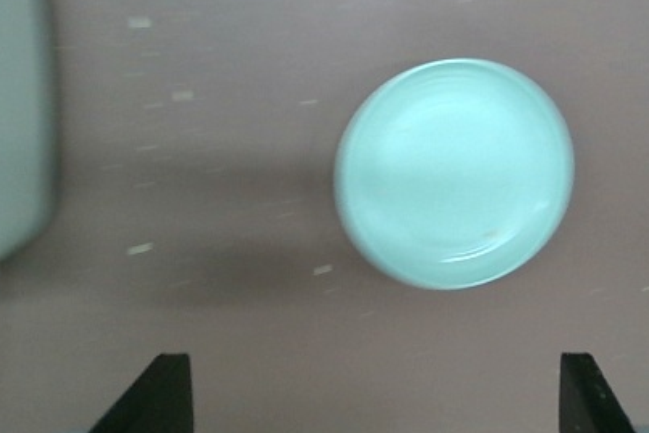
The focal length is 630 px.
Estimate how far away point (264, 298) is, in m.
0.540
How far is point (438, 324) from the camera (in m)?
0.571
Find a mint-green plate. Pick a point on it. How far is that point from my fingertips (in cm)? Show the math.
Where the fingertips would meet: pixel (378, 366), depth ≈ 16.4 cm
Mint-green plate: pixel (453, 171), depth ≈ 54.7 cm
Forward = object depth - fingertip depth = 54.7 - 16.4 = 38.3 cm
Right of the fingertips ≈ 4.2 cm
Down from the fingertips ≈ -2.7 cm
Distance = sqrt(forward^2 + right^2 + down^2) = sqrt(38.3^2 + 4.2^2 + (-2.7)^2) = 38.6 cm
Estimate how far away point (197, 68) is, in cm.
50.4
